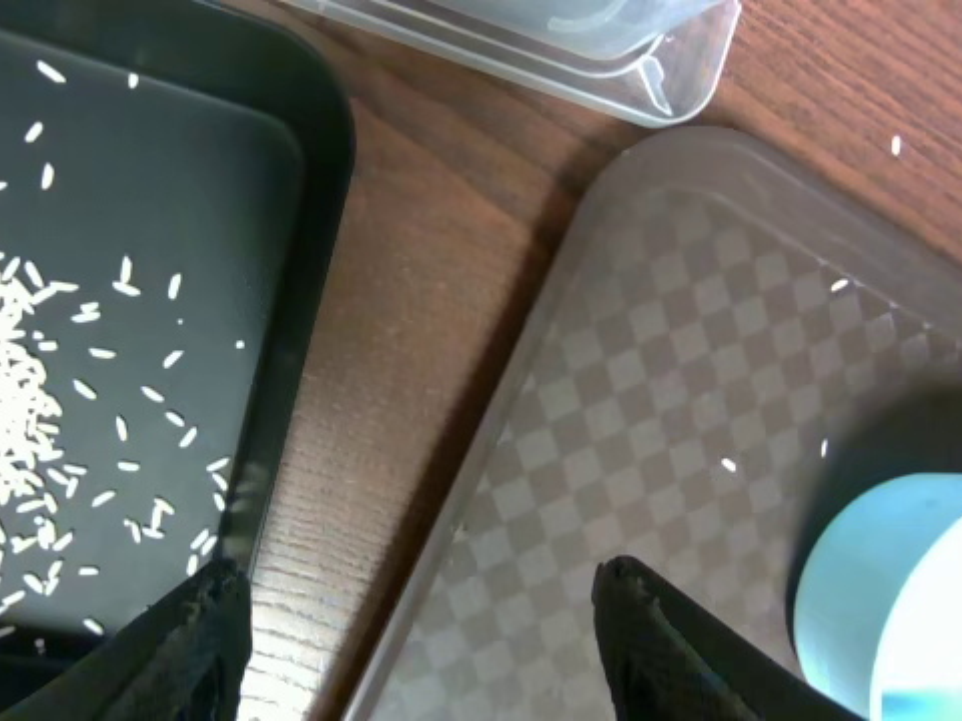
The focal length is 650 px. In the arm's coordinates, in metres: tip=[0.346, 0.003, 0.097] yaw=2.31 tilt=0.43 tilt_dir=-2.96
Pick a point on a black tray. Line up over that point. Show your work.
Black tray: at (201, 157)
Going straight down, the gripper lands at: (332, 439)
Gap right in the picture ≈ -0.036 m
Gap up in the picture ≈ 0.082 m
Picture right, in the arm's axes = (cos(yaw), sin(yaw)) = (cos(2.31), sin(2.31)) = (-0.674, 0.739)
Picture up, in the arm's axes = (-sin(yaw), cos(yaw)) = (-0.739, -0.674)
Move = gap right × picture right + gap up × picture up = -0.036 × (-0.674, 0.739) + 0.082 × (-0.739, -0.674) = (-0.036, -0.082) m
Target = tip + move = (0.346, 0.003) + (-0.036, -0.082) = (0.310, -0.079) m
Length of the move = √((-0.036)² + (-0.082)²) = 0.090 m
Lined up before the move (within 0.02 m)? 0.090 ≥ 0.02, so no
